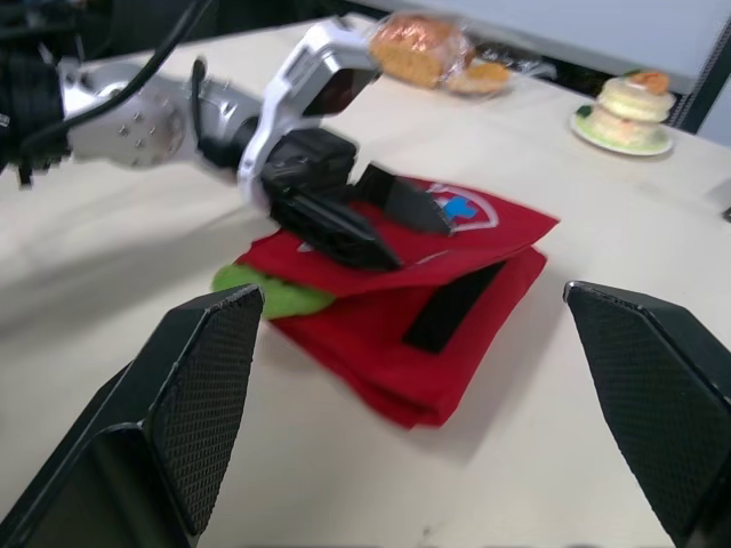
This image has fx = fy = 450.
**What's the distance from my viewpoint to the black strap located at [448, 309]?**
27.4 centimeters

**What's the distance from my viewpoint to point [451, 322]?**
26.8 centimeters

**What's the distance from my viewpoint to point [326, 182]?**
26.9 centimeters

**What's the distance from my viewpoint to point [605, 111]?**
52.8 centimeters

